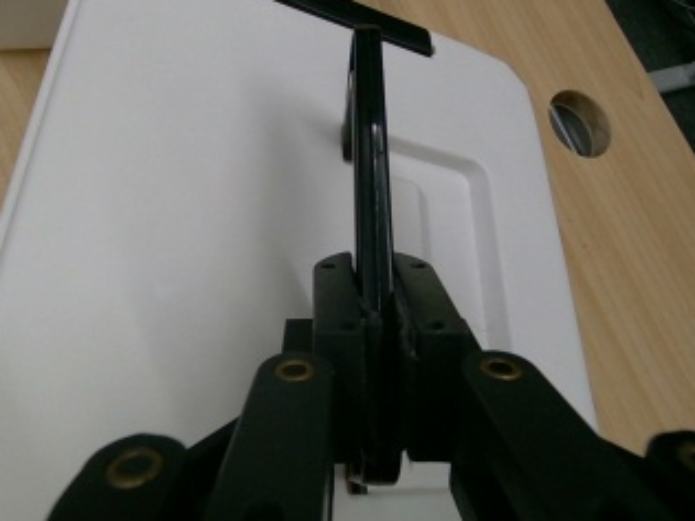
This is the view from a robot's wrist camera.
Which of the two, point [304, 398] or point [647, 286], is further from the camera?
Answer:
Point [647, 286]
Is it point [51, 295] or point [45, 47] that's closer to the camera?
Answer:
Point [51, 295]
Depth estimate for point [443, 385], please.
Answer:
7.8 centimeters
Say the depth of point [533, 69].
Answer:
32.9 centimeters
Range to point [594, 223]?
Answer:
30.7 centimeters
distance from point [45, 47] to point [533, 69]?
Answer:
29.3 centimeters
